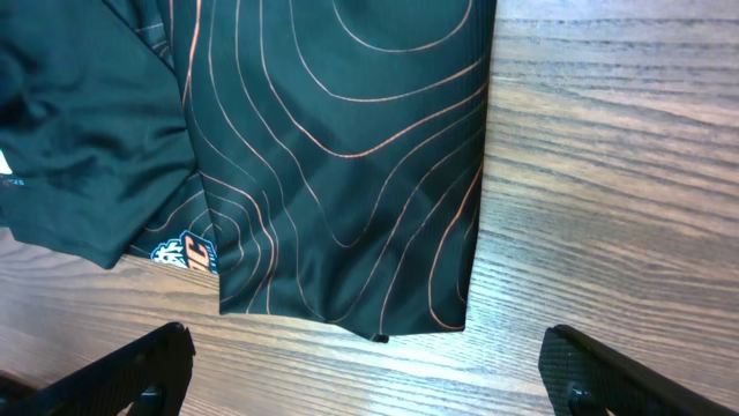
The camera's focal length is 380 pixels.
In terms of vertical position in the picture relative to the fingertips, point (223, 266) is further up.
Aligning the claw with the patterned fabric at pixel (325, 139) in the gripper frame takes 0.9 inches to the left and 0.9 inches up.
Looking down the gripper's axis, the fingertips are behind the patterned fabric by 4.6 inches.
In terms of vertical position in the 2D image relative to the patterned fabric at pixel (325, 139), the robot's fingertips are further down.
